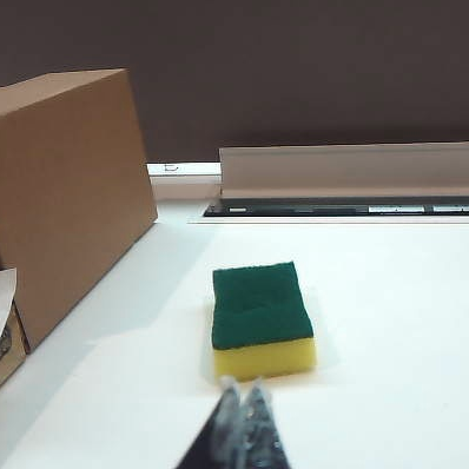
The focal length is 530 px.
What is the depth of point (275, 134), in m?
0.71
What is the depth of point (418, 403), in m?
0.34
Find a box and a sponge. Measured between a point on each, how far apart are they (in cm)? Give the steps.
Box: pixel (41, 187), depth ≈ 42.0 cm
Sponge: pixel (262, 319), depth ≈ 38.2 cm
Gap in the image plane ≈ 19.8 cm
Depth gap = 42.0 - 38.2 = 3.8 cm
Straight-line distance = √(gap in the image plane² + depth gap²) = √(19.8² + 3.8²) = 20.2 cm
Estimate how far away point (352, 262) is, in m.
0.51
